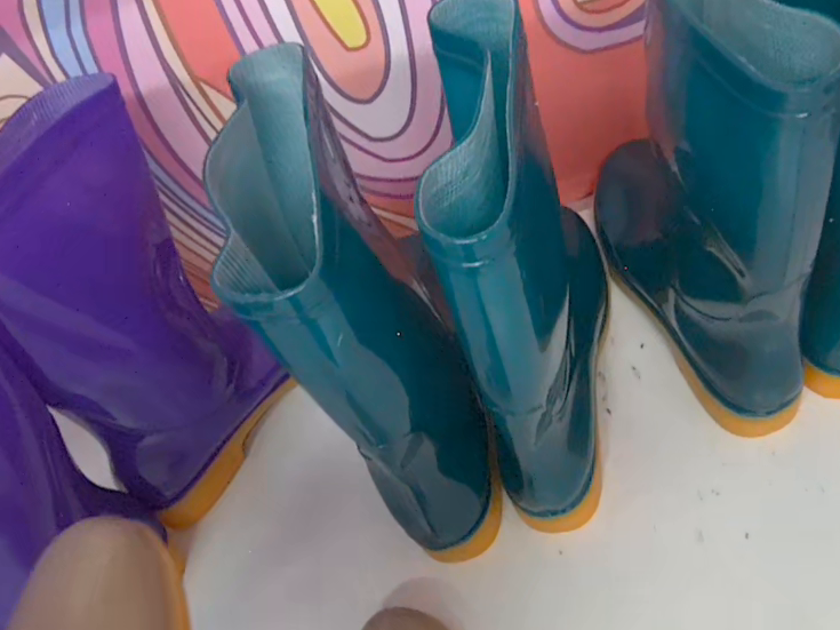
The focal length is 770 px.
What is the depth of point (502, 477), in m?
0.47
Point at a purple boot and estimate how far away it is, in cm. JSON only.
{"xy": [60, 253], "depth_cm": 41.4}
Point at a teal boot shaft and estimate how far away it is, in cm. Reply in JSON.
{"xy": [318, 277], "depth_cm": 28.1}
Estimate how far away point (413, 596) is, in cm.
47.9
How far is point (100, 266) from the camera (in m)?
0.44
